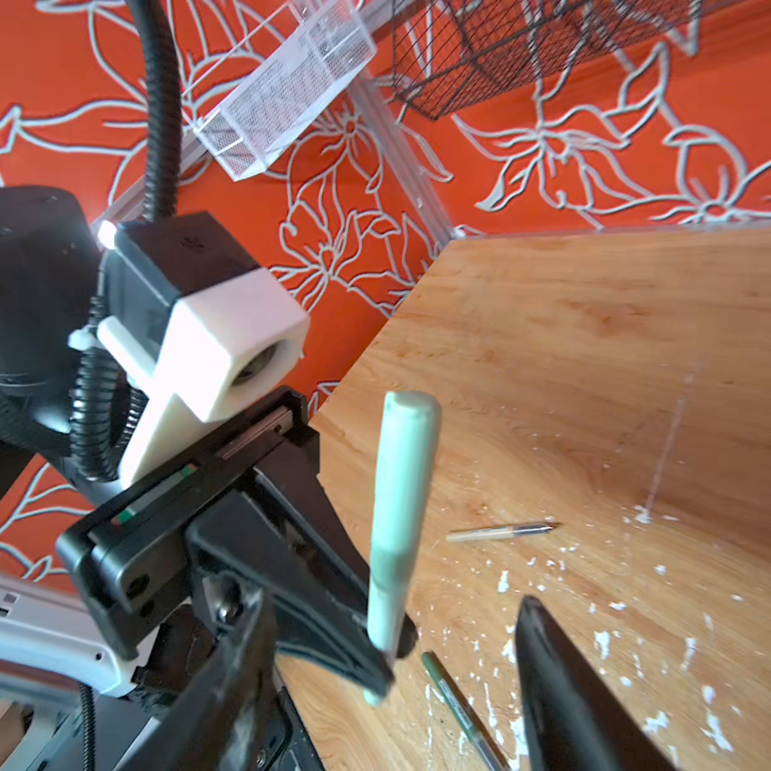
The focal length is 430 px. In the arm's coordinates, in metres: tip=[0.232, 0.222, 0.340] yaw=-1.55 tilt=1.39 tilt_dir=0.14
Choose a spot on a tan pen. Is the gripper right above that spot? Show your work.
Tan pen: at (500, 532)
Going straight down, the gripper lands: below the picture
Gap right in the picture ~ -0.074 m
Gap up in the picture ~ 0.207 m
Picture right, in the arm's axes = (cos(yaw), sin(yaw)) = (cos(-1.55), sin(-1.55)) = (0.021, -1.000)
Picture up, in the arm's axes = (-sin(yaw), cos(yaw)) = (1.000, 0.021)
Move = gap right * picture right + gap up * picture up = -0.074 * (0.021, -1.000) + 0.207 * (1.000, 0.021) = (0.205, 0.078) m
Goal = tip + move = (0.232, 0.222) + (0.205, 0.078) = (0.437, 0.300) m
Length of the move = sqrt(0.205**2 + 0.078**2) = 0.219 m
Lined up (within 0.02 m)? 0.219 >= 0.02, so no
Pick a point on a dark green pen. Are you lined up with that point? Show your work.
Dark green pen: at (459, 707)
Going straight down, the gripper lands: below the picture
Gap right in the picture ~ -0.140 m
Gap up in the picture ~ 0.075 m
Picture right, in the arm's axes = (cos(yaw), sin(yaw)) = (cos(-1.55), sin(-1.55)) = (0.021, -1.000)
Picture up, in the arm's axes = (-sin(yaw), cos(yaw)) = (1.000, 0.021)
Move = gap right * picture right + gap up * picture up = -0.140 * (0.021, -1.000) + 0.075 * (1.000, 0.021) = (0.072, 0.142) m
Goal = tip + move = (0.232, 0.222) + (0.072, 0.142) = (0.304, 0.364) m
Length of the move = sqrt(0.072**2 + 0.142**2) = 0.159 m
Lined up (within 0.02 m)? 0.159 >= 0.02, so no
